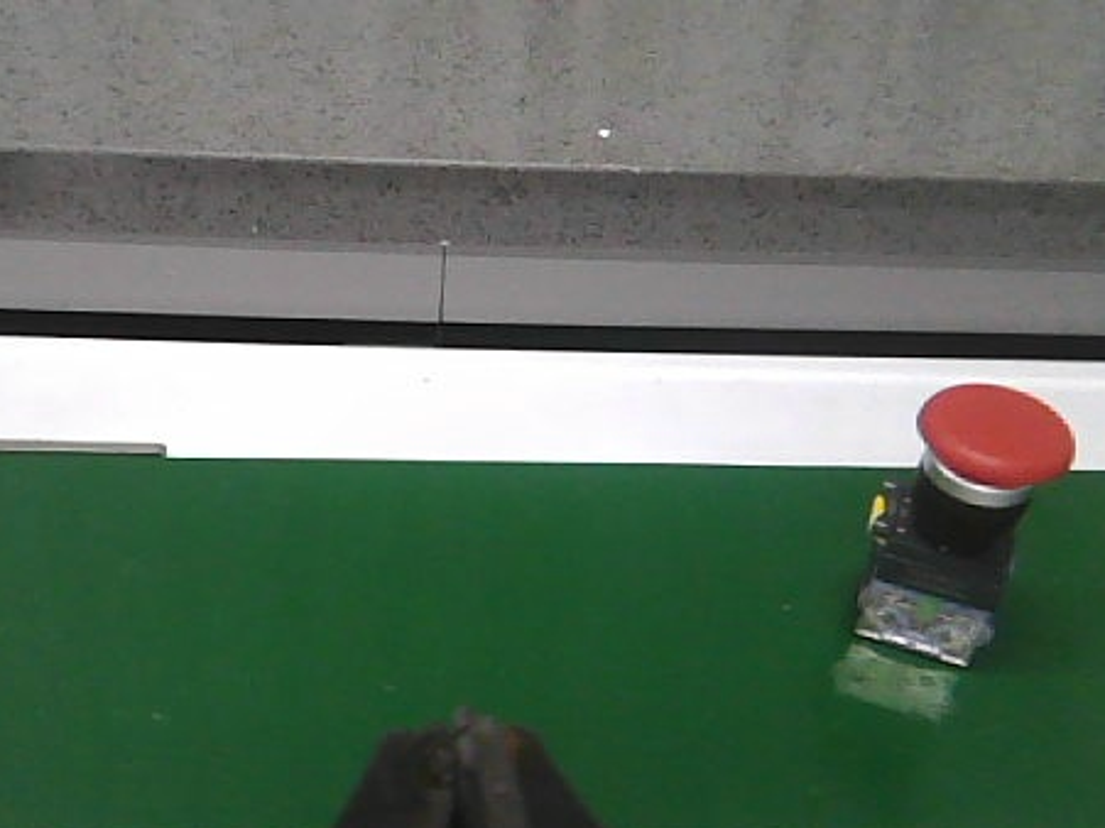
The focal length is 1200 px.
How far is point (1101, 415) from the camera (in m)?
0.550
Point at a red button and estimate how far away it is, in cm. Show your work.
Location: (993, 434)
Edges: (924, 437), (1071, 437)
Apparent span = 1071 − 924 = 147 px
True span ≈ 3.8 cm
Distance = focal length × true span / apparent span = 1200 × 3.8 / 147 = 31.0 cm
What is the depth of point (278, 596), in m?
0.361
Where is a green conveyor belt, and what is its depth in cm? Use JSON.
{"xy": [111, 647], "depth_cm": 34.4}
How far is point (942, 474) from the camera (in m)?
0.327
